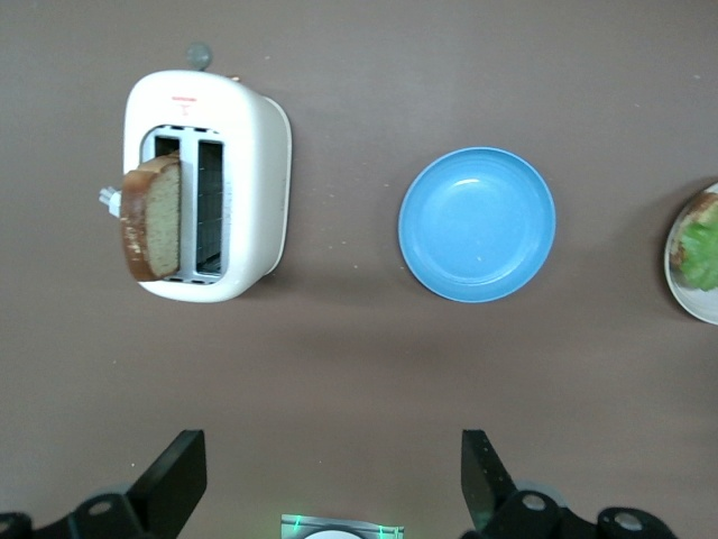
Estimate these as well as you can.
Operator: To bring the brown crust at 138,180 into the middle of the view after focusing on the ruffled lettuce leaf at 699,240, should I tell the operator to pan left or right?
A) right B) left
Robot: B
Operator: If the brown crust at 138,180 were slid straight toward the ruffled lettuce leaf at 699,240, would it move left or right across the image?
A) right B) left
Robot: A
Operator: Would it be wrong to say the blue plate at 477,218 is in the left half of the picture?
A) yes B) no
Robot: A
